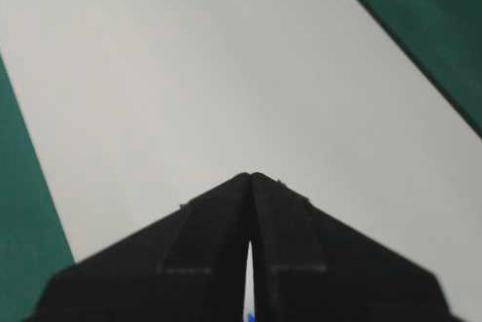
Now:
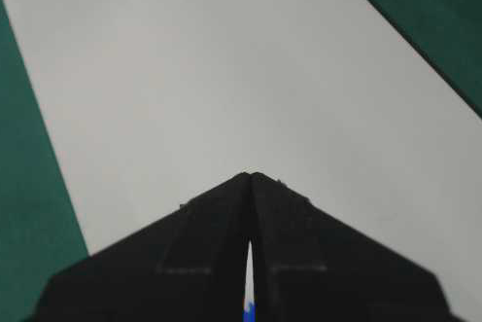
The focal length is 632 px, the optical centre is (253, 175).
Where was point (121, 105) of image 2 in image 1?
[105, 107]
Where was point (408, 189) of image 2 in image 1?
[395, 196]
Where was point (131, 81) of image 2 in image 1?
[114, 81]
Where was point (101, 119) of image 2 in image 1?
[84, 121]
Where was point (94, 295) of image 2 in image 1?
on the gripper
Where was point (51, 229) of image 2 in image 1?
[37, 236]
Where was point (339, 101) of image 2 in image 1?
[326, 104]
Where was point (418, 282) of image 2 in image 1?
on the gripper
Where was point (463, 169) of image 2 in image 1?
[449, 176]
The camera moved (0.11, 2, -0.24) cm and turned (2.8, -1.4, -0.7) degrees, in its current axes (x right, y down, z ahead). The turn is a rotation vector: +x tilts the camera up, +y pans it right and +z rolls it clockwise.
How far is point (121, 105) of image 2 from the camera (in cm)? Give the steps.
In image 1: (105, 107)
Lens distortion: small
Without the rotation = (105, 107) rotated by (-2.8, 1.4, 0.7) degrees = (122, 137)
Disparity in y = 137 - 105 = 32 px
Pixels from centre = 137 - 175 = -38 px
Depth = (focal length · move down - pixels from centre · move ahead) / disparity = (632 · 2 - (-38) · (-0.24)) / 32 = (1264 - 9.12) / 32 = 1254.88 / 32 = 39.2 cm
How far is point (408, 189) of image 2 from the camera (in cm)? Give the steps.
In image 1: (395, 196)
Lens distortion: small
Without the rotation = (395, 196) rotated by (-2.8, 1.4, 0.7) degrees = (411, 229)
Disparity in y = 229 - 189 = 40 px
Pixels from centre = 229 - 175 = 54 px
Depth = (focal length · move down - pixels from centre · move ahead) / disparity = (632 · 2 - 54 · (-0.24)) / 40 = (1264 - (-12.96)) / 40 = 1276.96 / 40 = 31.9 cm
